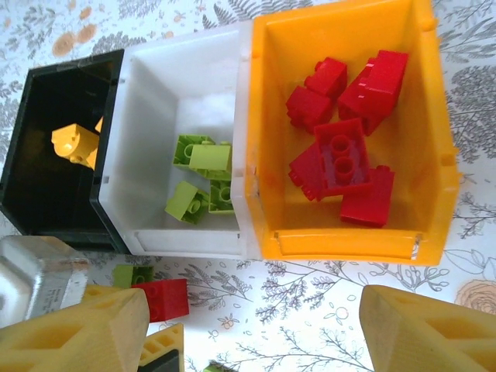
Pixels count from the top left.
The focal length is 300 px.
<question>If a scanner read this picture from top to bottom, which of the green brick @ 128,275 or the green lego @ 188,204 would get scanned last?</question>
<answer>the green brick</answer>
<question>Which way should the gripper drift, right or left, to bump into the green brick @ 128,275?</question>
<answer>left</answer>
<question>From which side should air be blown at the green brick @ 128,275 to move it toward the photo's middle, right or left?</question>
<answer>left</answer>
